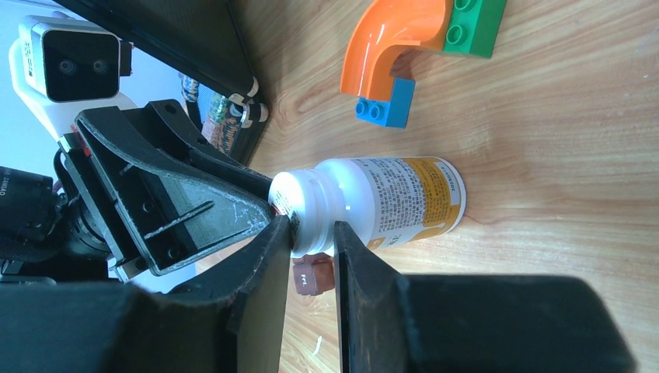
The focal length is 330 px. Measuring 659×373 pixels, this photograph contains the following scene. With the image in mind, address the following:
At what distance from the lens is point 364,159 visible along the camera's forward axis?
17.1 centimetres

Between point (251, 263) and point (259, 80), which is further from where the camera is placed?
point (259, 80)

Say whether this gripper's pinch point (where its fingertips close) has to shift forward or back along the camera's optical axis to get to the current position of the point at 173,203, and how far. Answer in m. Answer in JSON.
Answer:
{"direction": "forward", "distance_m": 0.031}

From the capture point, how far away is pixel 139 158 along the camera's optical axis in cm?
16.9

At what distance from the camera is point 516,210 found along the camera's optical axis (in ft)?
0.56

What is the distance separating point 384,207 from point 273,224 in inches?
2.14

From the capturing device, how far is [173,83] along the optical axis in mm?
850

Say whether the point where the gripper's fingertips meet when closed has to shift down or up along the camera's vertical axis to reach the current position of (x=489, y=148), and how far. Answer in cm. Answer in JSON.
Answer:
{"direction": "up", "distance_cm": 3.7}

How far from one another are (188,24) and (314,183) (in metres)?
0.24

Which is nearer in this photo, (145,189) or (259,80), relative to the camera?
(145,189)

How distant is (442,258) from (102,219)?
20.1cm

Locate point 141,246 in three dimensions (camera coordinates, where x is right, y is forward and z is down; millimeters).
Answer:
(-101, 181, 34)

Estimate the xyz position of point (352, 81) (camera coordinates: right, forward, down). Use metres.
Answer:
(0.017, 0.219, -0.067)

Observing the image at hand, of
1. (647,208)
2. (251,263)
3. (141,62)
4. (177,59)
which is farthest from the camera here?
(141,62)

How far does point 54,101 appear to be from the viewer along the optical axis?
0.630ft

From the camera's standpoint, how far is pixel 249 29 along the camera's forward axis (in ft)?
1.45

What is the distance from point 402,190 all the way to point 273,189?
2.47 inches

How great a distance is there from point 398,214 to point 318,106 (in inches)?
7.17

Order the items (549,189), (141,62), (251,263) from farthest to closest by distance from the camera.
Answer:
(141,62), (549,189), (251,263)

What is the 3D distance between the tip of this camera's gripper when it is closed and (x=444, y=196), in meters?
0.08

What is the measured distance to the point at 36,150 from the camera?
2.280ft

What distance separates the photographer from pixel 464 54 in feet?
0.56

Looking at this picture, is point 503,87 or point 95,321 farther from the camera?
point 503,87

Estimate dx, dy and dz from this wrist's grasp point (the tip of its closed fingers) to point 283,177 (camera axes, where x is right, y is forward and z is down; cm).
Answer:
(-1.4, 0.3, -2.1)

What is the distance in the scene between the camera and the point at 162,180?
0.587ft

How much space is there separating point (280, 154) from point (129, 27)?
0.19 metres

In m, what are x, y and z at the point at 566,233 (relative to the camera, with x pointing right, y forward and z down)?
(0.110, 0.151, 0.022)
